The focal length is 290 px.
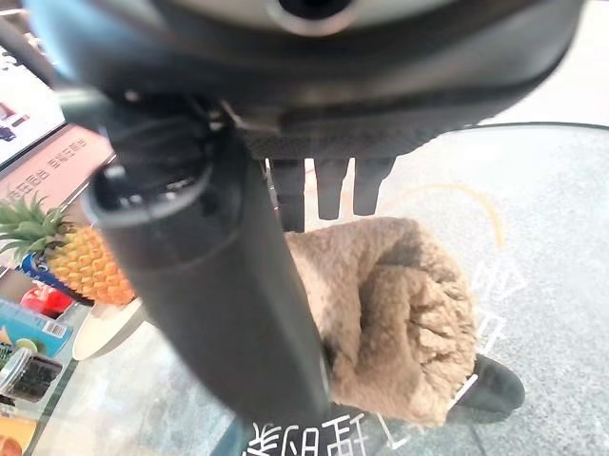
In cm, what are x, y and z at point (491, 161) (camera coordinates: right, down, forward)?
(41.3, -17.2, 64.4)

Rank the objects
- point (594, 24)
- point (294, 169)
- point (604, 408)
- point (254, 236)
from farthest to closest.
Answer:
point (594, 24) > point (604, 408) > point (294, 169) > point (254, 236)

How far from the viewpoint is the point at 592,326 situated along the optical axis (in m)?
0.369

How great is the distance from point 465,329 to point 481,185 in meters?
0.621

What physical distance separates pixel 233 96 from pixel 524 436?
49.0 centimetres

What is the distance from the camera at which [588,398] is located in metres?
0.335

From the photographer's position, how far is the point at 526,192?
1.803 feet

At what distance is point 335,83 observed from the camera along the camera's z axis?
0.156 feet

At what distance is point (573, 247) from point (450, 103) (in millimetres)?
546

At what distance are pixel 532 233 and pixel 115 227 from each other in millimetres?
610

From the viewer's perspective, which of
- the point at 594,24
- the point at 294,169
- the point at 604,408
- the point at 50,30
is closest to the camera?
the point at 50,30

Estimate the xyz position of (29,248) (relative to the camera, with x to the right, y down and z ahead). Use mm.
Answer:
(-393, 14, 405)

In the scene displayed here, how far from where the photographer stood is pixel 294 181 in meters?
0.103

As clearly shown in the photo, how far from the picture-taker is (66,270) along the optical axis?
43.1 centimetres

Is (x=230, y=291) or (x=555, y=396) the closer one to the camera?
(x=230, y=291)

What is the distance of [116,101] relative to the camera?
49mm

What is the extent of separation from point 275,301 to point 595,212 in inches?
23.64

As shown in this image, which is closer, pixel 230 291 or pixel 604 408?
pixel 230 291

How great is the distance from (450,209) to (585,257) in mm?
252

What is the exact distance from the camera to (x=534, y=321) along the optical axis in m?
0.415

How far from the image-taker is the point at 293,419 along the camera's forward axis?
0.091 meters

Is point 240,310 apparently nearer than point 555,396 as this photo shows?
Yes

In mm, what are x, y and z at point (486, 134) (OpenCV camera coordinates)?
(439, -253, 702)
